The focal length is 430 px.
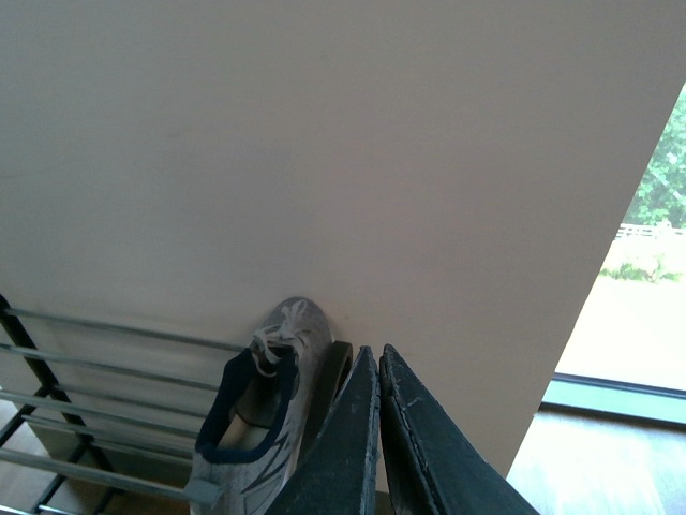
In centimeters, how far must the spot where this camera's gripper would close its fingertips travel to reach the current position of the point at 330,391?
34.2

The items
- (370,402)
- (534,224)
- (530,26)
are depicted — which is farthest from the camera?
(534,224)

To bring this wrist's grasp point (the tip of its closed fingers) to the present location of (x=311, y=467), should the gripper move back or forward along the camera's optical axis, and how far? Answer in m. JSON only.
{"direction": "back", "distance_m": 0.038}

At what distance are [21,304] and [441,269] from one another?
2.007 ft

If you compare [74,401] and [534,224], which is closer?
[534,224]

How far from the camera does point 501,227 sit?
0.436 m

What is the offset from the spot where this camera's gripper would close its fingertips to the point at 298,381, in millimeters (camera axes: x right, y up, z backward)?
(-48, -85, -285)

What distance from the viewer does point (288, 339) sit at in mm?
413

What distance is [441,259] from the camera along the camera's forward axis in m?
0.466

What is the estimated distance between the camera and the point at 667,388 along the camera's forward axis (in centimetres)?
126.9

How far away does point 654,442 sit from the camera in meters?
1.092

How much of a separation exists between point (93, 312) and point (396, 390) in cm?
64.6

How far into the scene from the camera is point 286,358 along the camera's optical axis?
0.396 meters

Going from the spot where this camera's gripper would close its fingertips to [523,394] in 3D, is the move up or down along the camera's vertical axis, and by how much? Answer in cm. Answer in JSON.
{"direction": "down", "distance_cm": 15.0}

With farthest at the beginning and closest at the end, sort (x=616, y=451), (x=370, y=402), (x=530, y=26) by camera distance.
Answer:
(x=616, y=451)
(x=530, y=26)
(x=370, y=402)

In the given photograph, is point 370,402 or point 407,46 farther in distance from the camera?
point 407,46

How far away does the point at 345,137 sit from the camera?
41.2 centimetres

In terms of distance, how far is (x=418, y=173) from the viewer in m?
0.418

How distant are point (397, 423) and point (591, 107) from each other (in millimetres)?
386

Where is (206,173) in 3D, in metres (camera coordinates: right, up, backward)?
(-0.148, 0.096, -0.460)

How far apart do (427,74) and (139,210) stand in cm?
35.6

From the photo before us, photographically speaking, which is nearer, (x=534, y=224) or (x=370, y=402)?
(x=370, y=402)

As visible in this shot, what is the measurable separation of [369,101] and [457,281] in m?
0.217

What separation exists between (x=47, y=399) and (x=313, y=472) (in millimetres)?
879

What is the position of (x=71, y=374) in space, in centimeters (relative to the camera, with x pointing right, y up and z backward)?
(-46.9, -19.4, -72.9)

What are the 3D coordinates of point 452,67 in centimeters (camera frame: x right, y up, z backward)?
(9.4, 16.7, -36.3)

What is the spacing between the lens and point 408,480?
7.0 cm
